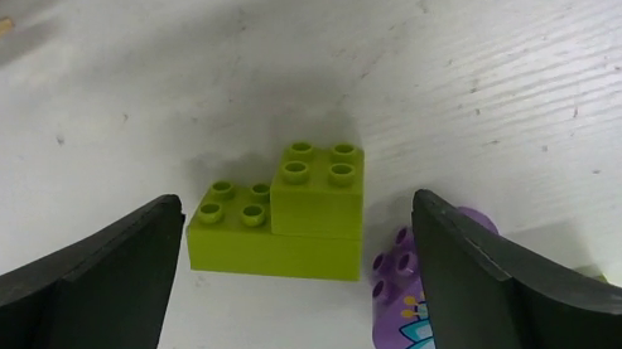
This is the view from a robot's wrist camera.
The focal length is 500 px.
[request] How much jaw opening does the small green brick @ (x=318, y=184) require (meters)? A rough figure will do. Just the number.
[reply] 0.03
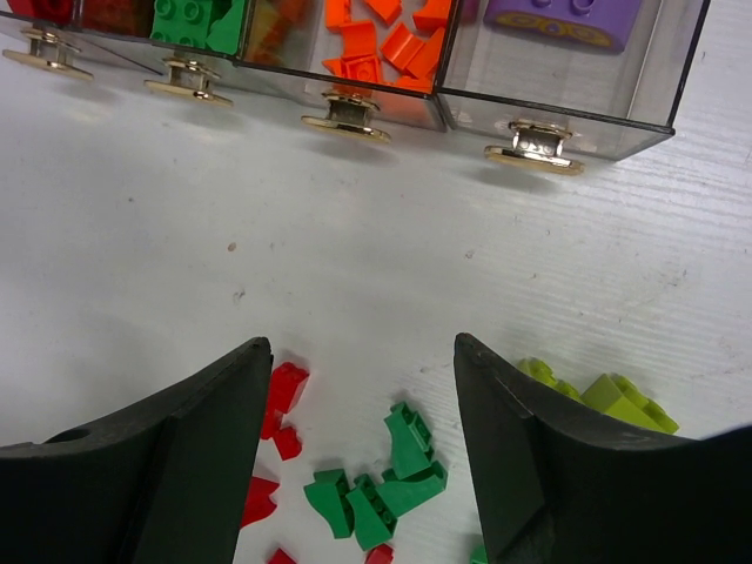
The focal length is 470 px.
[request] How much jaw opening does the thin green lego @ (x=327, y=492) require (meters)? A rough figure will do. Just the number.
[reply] 0.02
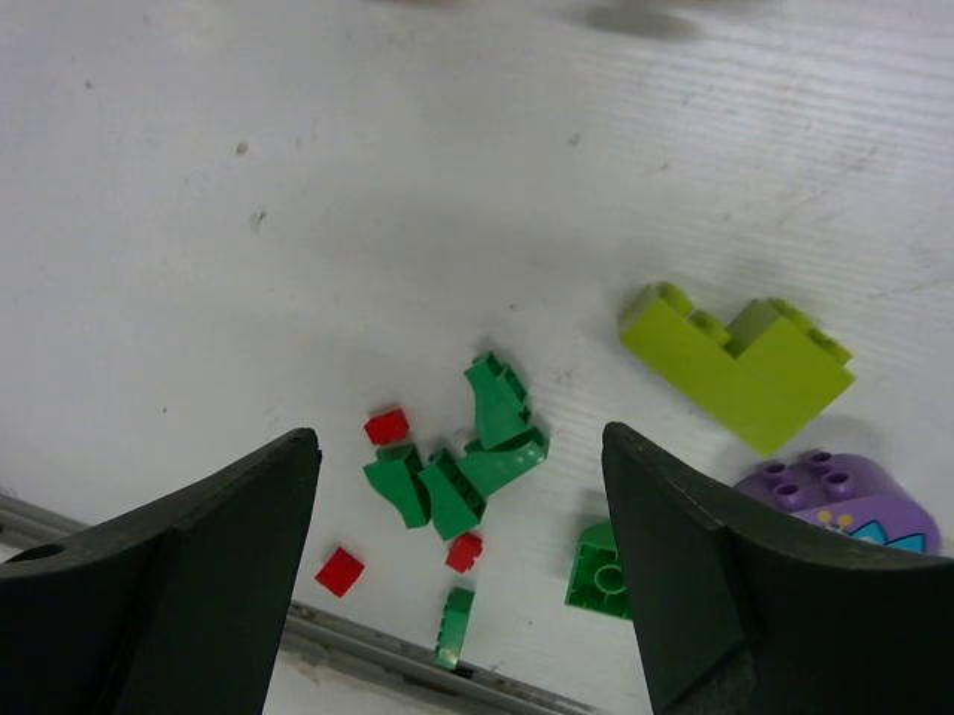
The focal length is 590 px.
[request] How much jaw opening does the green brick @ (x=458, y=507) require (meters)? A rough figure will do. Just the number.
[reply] 0.02
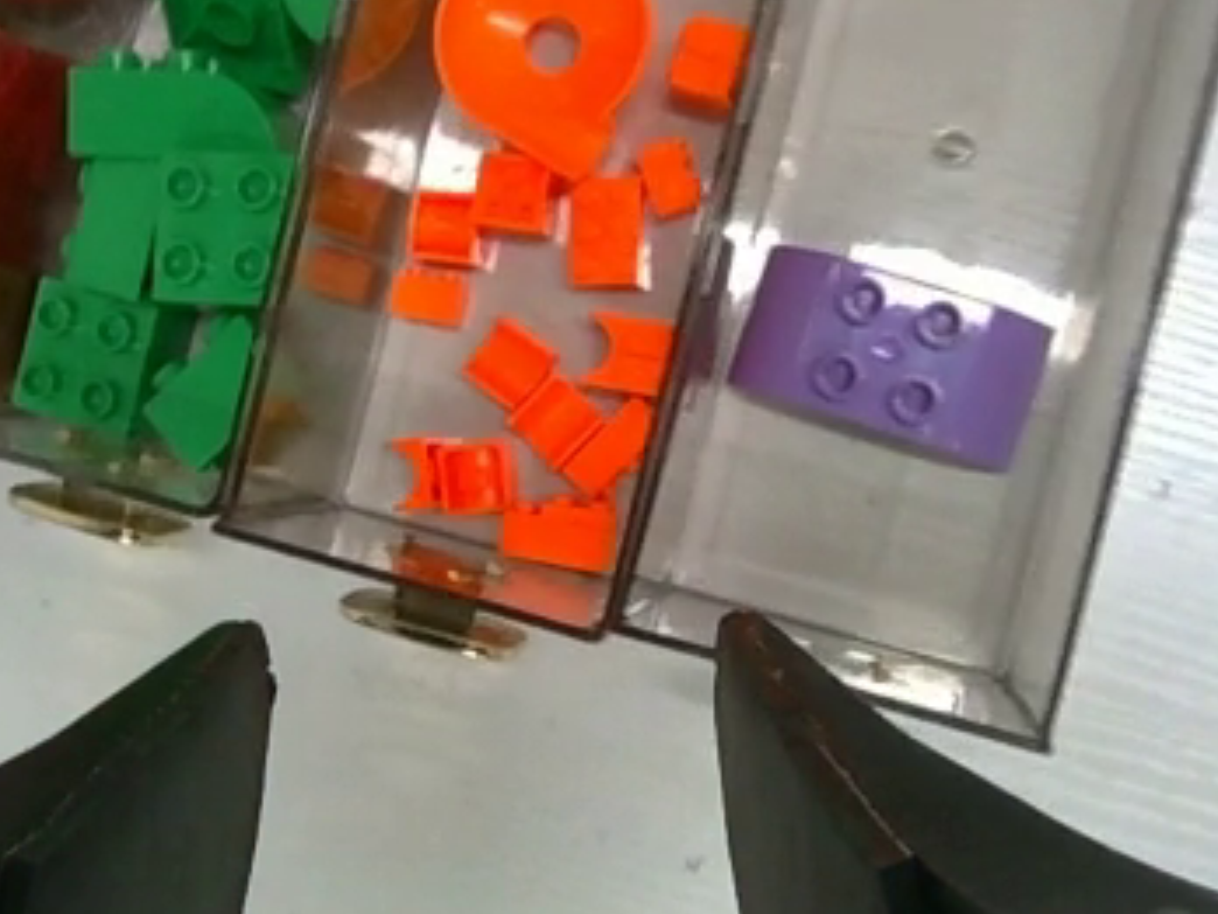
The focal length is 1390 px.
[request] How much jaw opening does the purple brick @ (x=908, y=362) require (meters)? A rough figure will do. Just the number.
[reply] 0.03
